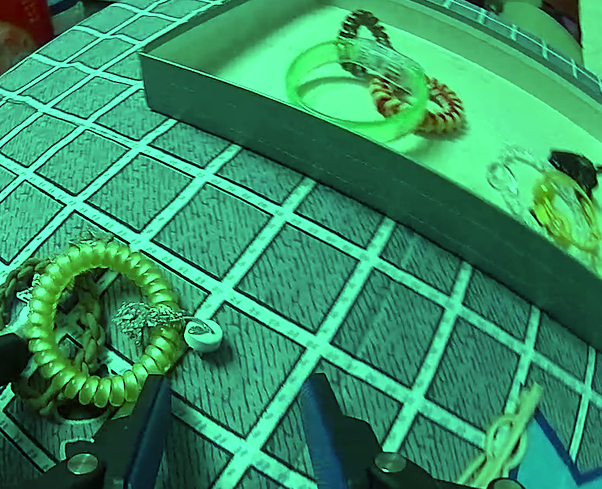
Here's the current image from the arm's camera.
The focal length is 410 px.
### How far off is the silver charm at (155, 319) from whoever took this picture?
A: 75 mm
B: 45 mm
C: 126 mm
C

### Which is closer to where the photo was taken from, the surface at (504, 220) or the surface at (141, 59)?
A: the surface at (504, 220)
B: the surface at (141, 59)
A

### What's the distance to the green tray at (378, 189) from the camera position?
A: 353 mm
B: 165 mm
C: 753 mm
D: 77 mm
B

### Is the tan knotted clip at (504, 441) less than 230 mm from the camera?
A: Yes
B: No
A

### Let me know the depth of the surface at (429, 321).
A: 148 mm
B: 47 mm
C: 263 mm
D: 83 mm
A

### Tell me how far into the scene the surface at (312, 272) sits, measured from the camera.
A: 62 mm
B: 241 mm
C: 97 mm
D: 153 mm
D

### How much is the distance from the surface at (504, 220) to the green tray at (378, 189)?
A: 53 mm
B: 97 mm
A

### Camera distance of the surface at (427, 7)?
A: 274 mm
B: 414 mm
A

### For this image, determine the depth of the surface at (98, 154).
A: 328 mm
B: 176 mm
B

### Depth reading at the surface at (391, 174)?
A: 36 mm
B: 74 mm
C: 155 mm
C

